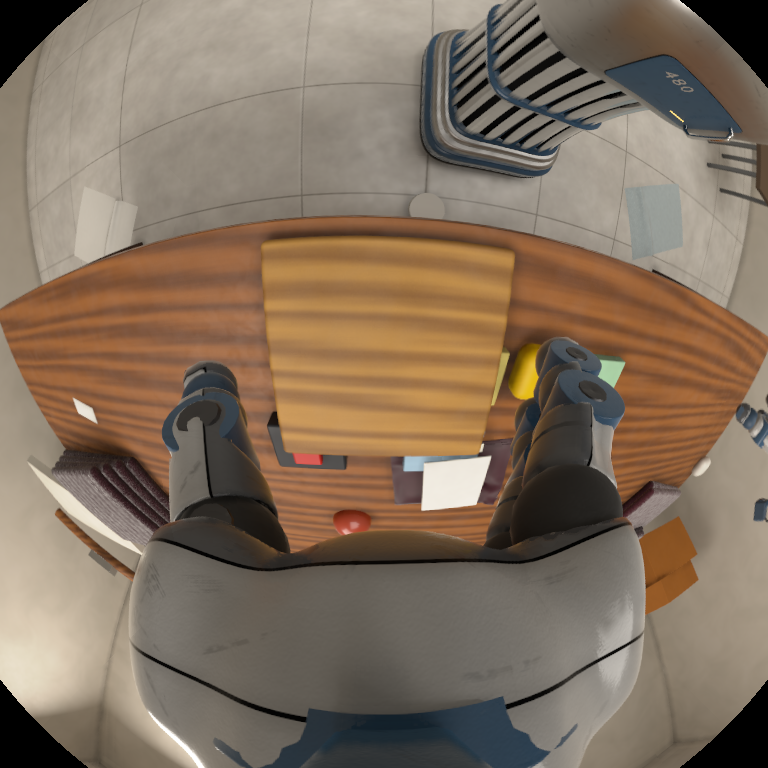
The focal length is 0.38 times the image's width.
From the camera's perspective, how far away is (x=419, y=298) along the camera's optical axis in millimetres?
342

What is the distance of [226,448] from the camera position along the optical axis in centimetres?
6.6

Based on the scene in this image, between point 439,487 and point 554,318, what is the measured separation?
389mm

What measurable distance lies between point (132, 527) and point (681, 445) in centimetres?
191.4

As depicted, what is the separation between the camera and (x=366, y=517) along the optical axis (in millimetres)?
678

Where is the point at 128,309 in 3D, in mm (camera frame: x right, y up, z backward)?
(-437, 127, -353)

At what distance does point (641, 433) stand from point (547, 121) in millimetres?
821

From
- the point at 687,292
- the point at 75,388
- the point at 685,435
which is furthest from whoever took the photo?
the point at 685,435

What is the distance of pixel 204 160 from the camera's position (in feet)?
2.434

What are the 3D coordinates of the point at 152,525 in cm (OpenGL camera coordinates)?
(-71.0, -43.4, -62.2)

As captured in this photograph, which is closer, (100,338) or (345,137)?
(100,338)

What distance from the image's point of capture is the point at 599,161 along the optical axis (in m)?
0.725

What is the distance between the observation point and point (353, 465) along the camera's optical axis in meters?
0.570

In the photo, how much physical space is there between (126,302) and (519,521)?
0.574 m

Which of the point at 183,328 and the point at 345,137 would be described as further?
the point at 345,137

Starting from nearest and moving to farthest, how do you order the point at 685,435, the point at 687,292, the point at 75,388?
the point at 687,292 < the point at 75,388 < the point at 685,435

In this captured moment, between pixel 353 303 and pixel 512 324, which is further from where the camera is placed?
pixel 512 324

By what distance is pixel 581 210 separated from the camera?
87.1 centimetres

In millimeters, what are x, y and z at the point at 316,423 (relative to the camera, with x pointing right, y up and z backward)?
(-99, -58, -417)

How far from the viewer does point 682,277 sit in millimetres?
967

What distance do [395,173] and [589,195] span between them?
821 mm

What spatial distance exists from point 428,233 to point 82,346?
712mm

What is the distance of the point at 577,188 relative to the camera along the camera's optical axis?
0.817 meters
